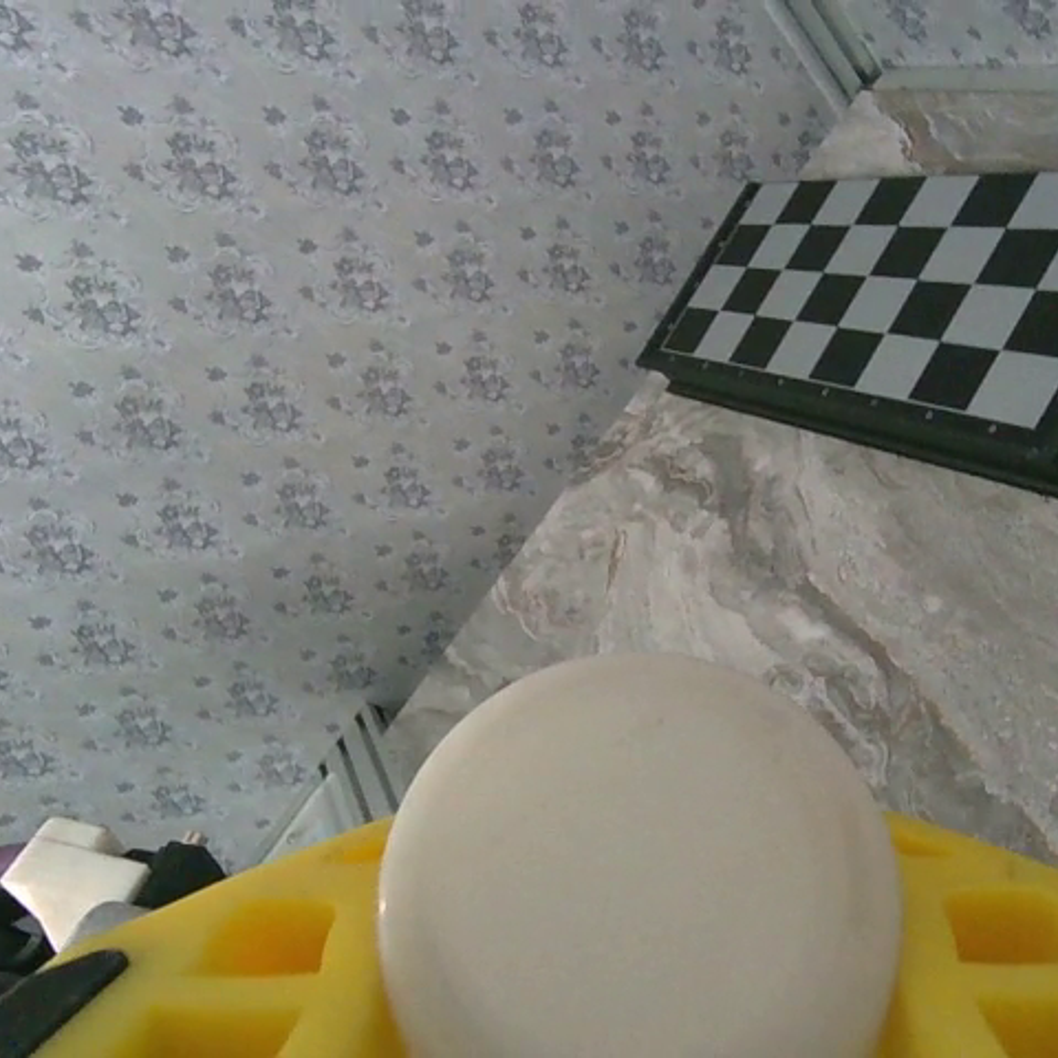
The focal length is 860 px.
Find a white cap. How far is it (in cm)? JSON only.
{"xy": [638, 865], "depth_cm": 6.1}
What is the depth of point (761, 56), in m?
0.732
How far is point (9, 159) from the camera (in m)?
0.525
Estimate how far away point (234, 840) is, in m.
0.801
